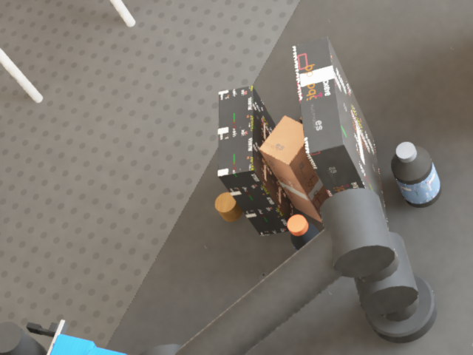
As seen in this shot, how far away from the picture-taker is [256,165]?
1719 millimetres

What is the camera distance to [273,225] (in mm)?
1855

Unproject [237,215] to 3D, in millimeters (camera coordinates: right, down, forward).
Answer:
(2, 66, 1914)

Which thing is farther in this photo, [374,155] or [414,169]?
[374,155]

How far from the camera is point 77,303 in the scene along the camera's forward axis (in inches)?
120.14

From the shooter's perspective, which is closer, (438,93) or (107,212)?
(438,93)

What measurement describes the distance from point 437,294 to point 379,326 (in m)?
0.110

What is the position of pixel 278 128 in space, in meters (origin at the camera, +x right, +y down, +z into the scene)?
(0.066, -0.077, 1.736)

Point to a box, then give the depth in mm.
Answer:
(334,123), 1584 mm

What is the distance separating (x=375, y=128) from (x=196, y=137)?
1.328 m

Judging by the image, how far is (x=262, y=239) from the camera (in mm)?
1883

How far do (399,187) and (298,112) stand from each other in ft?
0.937

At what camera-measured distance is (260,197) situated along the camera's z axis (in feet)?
5.824

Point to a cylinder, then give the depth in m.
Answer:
(228, 207), 1.896 m

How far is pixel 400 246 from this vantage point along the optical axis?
160.7 cm

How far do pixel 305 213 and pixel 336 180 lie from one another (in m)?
0.244

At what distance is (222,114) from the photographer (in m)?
1.774

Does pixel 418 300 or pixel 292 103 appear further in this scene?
pixel 292 103

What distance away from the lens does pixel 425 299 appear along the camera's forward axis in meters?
1.691
